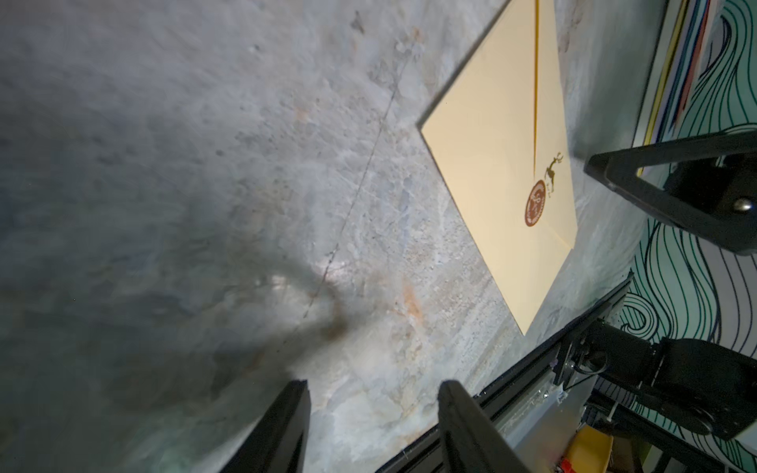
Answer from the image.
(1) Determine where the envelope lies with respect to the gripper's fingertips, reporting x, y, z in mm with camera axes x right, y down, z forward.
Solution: (61, -103, 40)
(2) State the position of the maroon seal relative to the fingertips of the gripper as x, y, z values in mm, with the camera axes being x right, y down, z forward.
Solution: (116, -79, 91)
